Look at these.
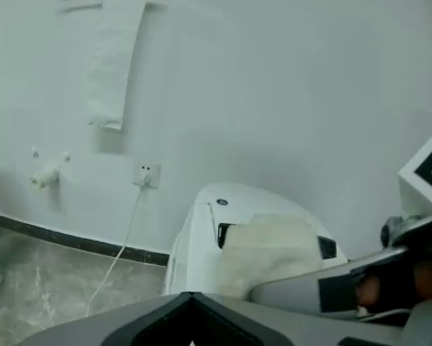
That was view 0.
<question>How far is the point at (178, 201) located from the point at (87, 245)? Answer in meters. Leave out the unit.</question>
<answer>0.491</answer>
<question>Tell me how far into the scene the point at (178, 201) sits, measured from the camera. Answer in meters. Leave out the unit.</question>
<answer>0.547</answer>
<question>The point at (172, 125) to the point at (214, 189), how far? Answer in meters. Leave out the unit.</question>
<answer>0.224</answer>
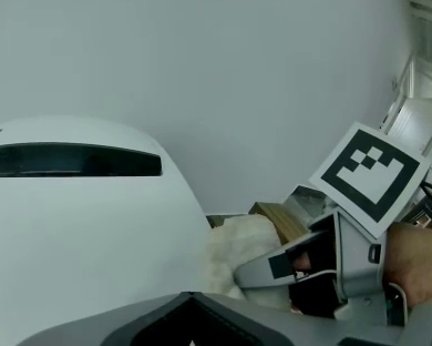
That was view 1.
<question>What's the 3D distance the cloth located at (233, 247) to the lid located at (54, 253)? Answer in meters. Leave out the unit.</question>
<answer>0.187</answer>
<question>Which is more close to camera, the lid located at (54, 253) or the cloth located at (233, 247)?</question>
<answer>lid</answer>
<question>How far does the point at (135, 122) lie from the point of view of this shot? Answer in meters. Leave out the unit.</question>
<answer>0.477</answer>
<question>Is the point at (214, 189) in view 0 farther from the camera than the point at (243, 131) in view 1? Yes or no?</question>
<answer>No.</answer>
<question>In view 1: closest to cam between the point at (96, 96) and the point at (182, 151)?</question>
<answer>point at (96, 96)</answer>
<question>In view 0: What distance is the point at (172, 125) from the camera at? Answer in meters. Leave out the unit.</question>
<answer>0.459</answer>
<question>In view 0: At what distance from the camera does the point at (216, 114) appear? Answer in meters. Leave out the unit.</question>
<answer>0.469</answer>
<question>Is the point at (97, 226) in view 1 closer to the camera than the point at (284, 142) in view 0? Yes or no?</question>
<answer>Yes.</answer>
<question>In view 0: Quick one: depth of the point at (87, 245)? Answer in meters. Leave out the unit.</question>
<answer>0.555</answer>
